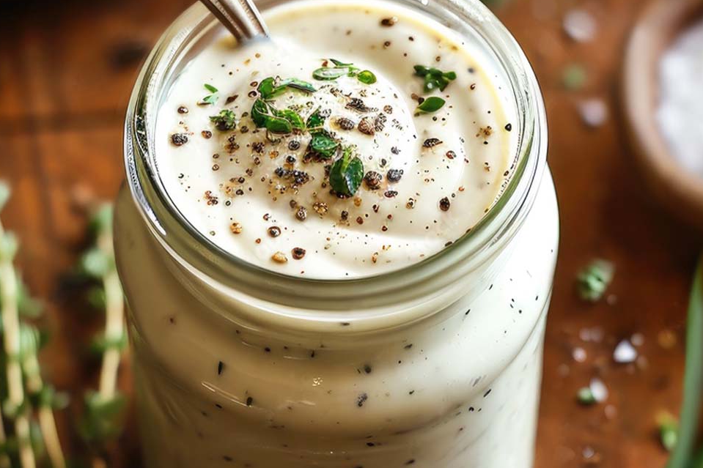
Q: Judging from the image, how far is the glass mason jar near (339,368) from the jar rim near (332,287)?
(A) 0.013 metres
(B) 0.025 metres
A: B
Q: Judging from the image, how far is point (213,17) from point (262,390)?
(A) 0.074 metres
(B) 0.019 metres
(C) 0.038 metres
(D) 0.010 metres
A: A
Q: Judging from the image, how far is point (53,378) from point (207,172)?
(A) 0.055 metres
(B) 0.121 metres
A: B
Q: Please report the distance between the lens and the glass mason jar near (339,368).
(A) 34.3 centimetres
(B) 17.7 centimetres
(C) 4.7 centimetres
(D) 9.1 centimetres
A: A
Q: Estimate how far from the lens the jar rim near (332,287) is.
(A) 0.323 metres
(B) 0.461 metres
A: A
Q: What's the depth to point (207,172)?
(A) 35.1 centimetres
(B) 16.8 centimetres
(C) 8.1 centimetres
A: A
